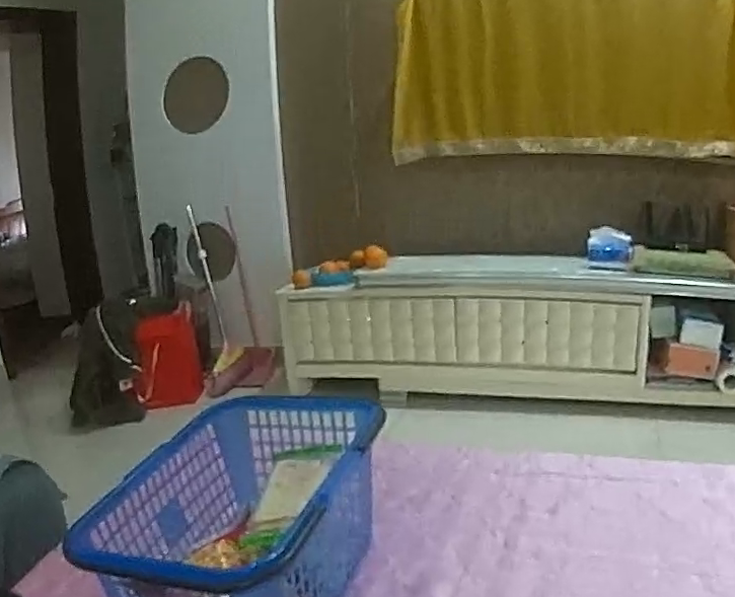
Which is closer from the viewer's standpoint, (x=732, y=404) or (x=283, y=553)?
(x=283, y=553)

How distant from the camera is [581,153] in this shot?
1807 millimetres

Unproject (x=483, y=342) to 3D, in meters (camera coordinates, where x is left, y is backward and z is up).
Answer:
(-0.331, -1.766, -0.123)

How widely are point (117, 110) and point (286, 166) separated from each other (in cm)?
164.3

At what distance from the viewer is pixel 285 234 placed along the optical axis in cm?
222.9

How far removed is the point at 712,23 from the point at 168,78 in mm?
1869

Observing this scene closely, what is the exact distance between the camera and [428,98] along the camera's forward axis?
6.278ft

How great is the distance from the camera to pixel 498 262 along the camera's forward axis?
1865 millimetres

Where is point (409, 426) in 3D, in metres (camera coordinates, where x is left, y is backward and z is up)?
(-0.116, -1.715, -0.358)

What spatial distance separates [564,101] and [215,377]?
1.47 meters

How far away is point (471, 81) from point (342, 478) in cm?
169.0

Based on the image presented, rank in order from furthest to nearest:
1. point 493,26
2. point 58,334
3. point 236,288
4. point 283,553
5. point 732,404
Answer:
point 58,334 → point 236,288 → point 493,26 → point 732,404 → point 283,553

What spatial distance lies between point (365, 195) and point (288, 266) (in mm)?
377

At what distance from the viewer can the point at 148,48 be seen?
2231mm

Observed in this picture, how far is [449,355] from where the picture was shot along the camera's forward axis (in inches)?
71.15

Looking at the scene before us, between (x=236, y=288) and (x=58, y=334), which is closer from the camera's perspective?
(x=236, y=288)

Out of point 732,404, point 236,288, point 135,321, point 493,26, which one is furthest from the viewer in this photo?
point 236,288

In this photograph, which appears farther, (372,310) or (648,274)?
(372,310)

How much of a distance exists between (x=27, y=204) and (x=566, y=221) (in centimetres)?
324.9

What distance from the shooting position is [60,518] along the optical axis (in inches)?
33.11

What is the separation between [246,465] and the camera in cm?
56.5

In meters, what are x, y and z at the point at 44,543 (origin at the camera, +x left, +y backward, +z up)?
(0.500, -0.791, -0.326)

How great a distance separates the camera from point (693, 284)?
152.2cm
